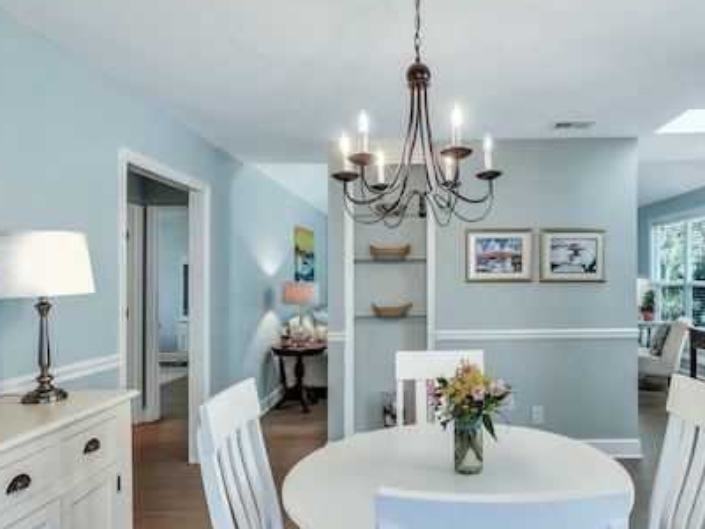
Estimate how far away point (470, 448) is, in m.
1.639
